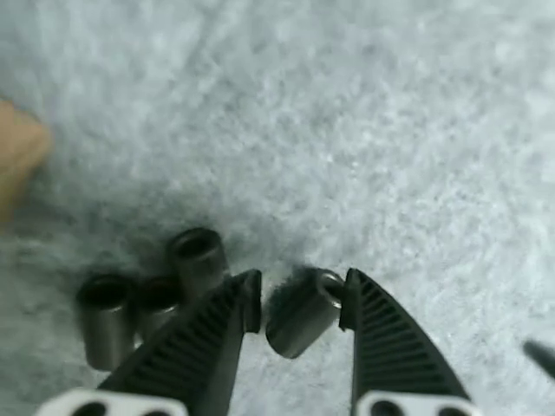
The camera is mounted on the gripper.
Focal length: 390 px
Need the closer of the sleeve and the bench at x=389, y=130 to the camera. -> The bench.
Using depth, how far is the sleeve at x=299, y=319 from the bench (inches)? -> 3.1 inches.
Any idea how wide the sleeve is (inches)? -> 0.9 inches.
